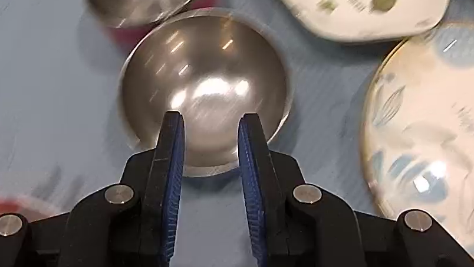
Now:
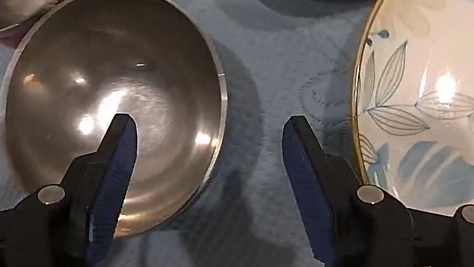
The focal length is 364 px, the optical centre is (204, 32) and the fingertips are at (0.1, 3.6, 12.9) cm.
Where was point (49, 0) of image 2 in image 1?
[167, 13]
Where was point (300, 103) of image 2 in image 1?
[327, 118]
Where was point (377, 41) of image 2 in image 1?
[384, 82]
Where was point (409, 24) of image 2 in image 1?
[407, 75]
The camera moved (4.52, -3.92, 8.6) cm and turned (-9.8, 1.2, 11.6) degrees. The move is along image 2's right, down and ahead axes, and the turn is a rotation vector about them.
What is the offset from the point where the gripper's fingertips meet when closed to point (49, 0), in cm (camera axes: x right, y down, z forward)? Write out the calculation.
Match in image 1: (167, 13)
Lens distortion: too large to triangulate
Depth ≈ 18.0 cm
Right of the camera ≈ -8.2 cm
Down from the camera ≈ -1.7 cm
Offset = (right, down, depth) - fingertips = (-8.2, -1.7, 18.0) - (0.1, 3.6, 12.9) = (-8.3, -5.3, 5.1) cm
Would the fingertips close on that exact spot? no
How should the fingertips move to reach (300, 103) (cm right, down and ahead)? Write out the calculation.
Match in image 1: (327, 118)
Lens distortion: small
Without the rotation = (327, 118) rotated by (9.8, -1.2, -11.6) degrees = (324, 29)
Shift in y = 29 - 103 = -74 px
Pixels from centre = 29 - 32 = -3 px
Depth = (focal length · move down - pixels from centre · move ahead) / shift = (364 · (-3.92) - (-3) · 8.6) / (-74) = (-1426.88 - (-25.8)) / (-74) = -1401.08 / (-74) = 18.9 cm
Right of the camera ≈ 5.2 cm
Down from the camera ≈ 3.8 cm
Offset = (right, down, depth) - fingertips = (5.2, 3.8, 18.9) - (0.1, 3.6, 12.9) = (5.1, 0.2, 6.0) cm
Would the fingertips close on that exact spot? no
